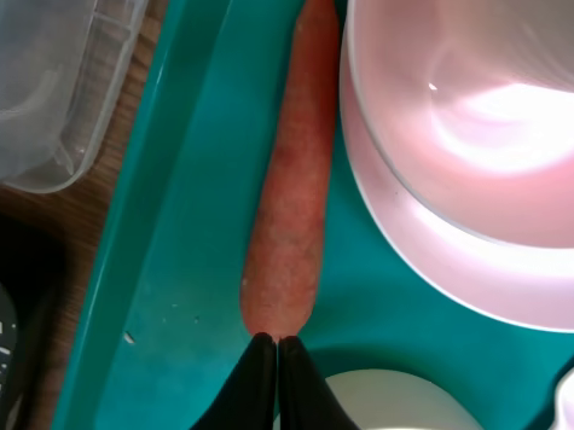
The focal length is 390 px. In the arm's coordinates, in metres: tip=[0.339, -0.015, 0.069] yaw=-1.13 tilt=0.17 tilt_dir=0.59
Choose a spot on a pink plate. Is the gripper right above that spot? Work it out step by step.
Pink plate: pixel (494, 273)
Where the gripper would land: (279, 272)
Gap right in the image ~ 0.086 m
Gap up in the image ~ -0.006 m
Image right, in the arm's axes = (cos(yaw), sin(yaw)) = (cos(-1.13), sin(-1.13)) = (0.427, -0.904)
Image up, in the arm's axes = (-sin(yaw), cos(yaw)) = (0.904, 0.427)
Move = gap right * image right + gap up * image up = 0.086 * (0.427, -0.904) + (-0.006) * (0.904, 0.427) = (0.031, -0.080) m
New position = tip + move = (0.339, -0.015) + (0.031, -0.080) = (0.370, -0.095) m
Length of the move = sqrt(0.031**2 + (-0.080)**2) = 0.086 m
Lined up (within 0.02 m)? 0.086 >= 0.02, so no
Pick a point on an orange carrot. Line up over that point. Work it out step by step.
Orange carrot: pixel (289, 202)
Where the gripper would land: (279, 272)
Gap right in the image ~ 0.003 m
Gap up in the image ~ 0.025 m
Image right, in the arm's axes = (cos(yaw), sin(yaw)) = (cos(-1.13), sin(-1.13)) = (0.427, -0.904)
Image up, in the arm's axes = (-sin(yaw), cos(yaw)) = (0.904, 0.427)
Move = gap right * image right + gap up * image up = 0.003 * (0.427, -0.904) + 0.025 * (0.904, 0.427) = (0.024, 0.008) m
New position = tip + move = (0.339, -0.015) + (0.024, 0.008) = (0.363, -0.007) m
Length of the move = sqrt(0.024**2 + 0.008**2) = 0.025 m
Lined up already (within 0.02 m)? 0.025 >= 0.02, so no
